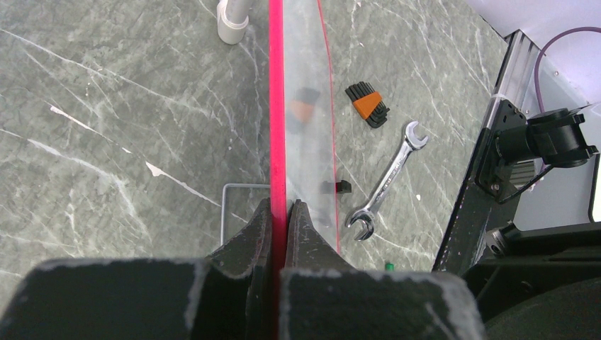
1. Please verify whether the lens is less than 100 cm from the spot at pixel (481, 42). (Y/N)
Y
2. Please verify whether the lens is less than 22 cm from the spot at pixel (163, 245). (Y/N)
N
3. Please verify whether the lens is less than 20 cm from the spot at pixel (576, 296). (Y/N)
Y
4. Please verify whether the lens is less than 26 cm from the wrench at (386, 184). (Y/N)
N
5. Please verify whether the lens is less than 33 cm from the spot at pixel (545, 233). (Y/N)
Y
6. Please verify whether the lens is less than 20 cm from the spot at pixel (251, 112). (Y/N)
N
